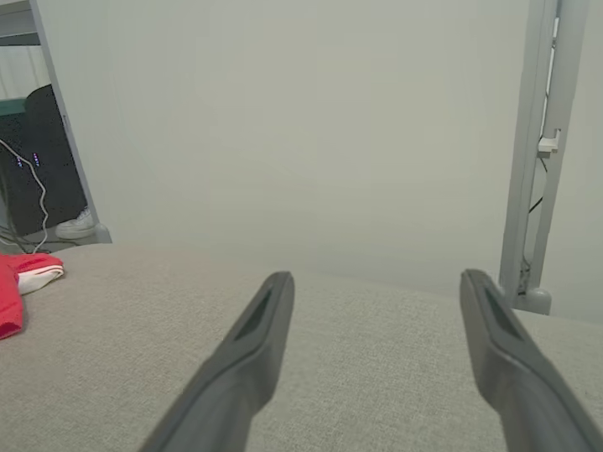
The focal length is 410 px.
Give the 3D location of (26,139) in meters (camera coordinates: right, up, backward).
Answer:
(-0.924, 0.292, -1.563)

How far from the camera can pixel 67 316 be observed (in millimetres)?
439

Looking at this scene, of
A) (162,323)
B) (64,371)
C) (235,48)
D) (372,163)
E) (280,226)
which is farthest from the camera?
(280,226)

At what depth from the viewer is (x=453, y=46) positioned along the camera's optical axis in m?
0.581

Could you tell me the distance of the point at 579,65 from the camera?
51.1 centimetres

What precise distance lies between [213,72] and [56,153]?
42.68 inches

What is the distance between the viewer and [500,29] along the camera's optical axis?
54.2 centimetres

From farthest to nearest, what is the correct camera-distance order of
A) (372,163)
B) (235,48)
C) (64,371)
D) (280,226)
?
1. (280,226)
2. (235,48)
3. (372,163)
4. (64,371)

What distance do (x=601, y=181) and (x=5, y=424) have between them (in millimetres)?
700

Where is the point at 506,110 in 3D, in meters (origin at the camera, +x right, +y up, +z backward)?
(0.297, 0.170, -0.567)

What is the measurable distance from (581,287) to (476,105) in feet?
1.095

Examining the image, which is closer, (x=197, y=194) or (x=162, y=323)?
(x=162, y=323)

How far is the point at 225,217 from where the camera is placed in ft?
2.988

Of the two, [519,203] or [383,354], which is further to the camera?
[519,203]

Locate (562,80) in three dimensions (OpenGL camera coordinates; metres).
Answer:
(0.358, 0.204, -0.526)

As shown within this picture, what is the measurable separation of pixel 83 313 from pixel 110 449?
0.204 metres

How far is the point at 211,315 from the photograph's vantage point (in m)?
0.410

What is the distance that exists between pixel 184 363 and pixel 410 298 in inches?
8.59

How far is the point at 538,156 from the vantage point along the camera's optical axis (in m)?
0.570

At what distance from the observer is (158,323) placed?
408mm

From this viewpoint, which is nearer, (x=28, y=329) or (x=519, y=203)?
(x=28, y=329)

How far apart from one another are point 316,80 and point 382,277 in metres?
0.365

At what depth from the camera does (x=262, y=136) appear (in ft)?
2.615
